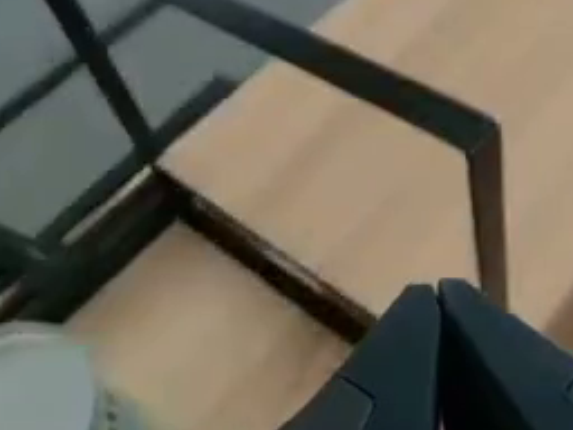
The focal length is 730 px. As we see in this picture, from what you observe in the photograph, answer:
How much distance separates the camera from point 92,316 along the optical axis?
0.37m

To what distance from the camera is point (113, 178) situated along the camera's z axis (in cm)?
37.8

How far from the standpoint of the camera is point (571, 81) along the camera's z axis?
32.8 cm

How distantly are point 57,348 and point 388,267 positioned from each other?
0.414 feet

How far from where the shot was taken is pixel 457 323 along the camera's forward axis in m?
0.09

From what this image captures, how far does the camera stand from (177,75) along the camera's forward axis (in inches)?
69.34

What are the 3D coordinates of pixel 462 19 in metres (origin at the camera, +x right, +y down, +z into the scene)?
(0.093, -0.104, 0.373)

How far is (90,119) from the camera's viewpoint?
68.40 inches

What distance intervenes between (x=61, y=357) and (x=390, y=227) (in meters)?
0.14

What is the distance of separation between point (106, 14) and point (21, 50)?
23.9 cm

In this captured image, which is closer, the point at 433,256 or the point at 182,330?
the point at 433,256

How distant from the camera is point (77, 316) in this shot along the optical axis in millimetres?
374

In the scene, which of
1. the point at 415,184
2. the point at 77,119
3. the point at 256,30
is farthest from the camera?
the point at 77,119

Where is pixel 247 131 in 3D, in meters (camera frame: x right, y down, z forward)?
(-0.018, -0.042, 0.363)

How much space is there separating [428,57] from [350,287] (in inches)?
5.40

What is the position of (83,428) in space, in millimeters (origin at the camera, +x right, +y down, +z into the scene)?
(-61, 65, 231)

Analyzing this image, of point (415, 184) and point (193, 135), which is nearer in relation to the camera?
point (415, 184)

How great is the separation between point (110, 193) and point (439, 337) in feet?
1.02

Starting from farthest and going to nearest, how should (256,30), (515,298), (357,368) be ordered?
1. (515,298)
2. (256,30)
3. (357,368)

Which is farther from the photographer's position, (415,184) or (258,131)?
(258,131)

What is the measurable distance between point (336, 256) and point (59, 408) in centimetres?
12.1

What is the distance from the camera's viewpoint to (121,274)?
0.38 meters

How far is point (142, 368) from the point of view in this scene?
1.142ft
